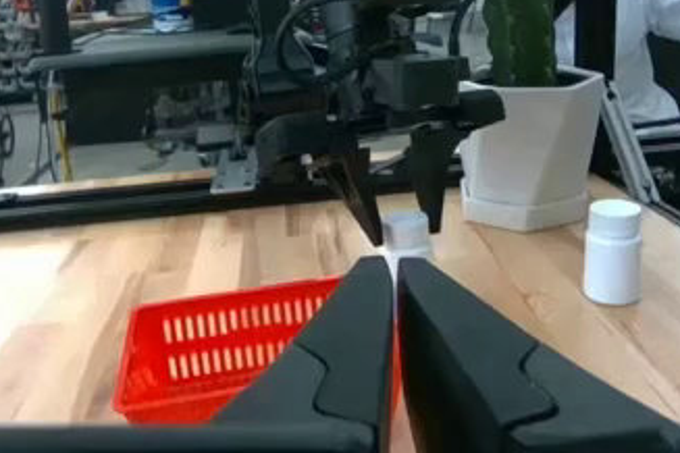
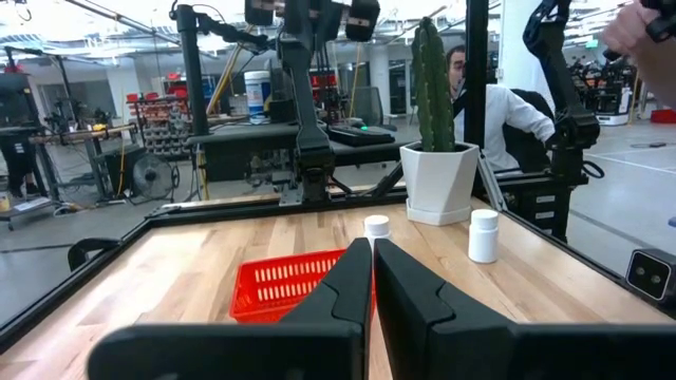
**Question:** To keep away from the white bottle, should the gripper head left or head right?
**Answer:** left

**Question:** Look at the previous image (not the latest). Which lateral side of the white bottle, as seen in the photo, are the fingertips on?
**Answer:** left

